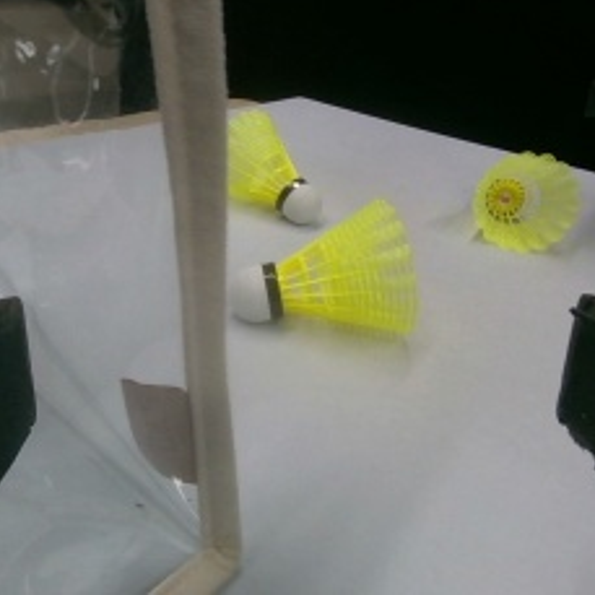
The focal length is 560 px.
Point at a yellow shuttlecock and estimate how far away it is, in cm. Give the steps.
Position in the image: (528, 188)
Opposite edges: (526, 154), (526, 250)
Size in the image = 250 - 154 = 96 px
Actual size ≈ 6.3 cm
Distance from the camera = focal length × actual size / size in the image = 560 × 6.3 / 96 = 36.8 cm
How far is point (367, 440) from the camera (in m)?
0.205
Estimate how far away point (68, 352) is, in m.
0.230
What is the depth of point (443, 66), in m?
0.868
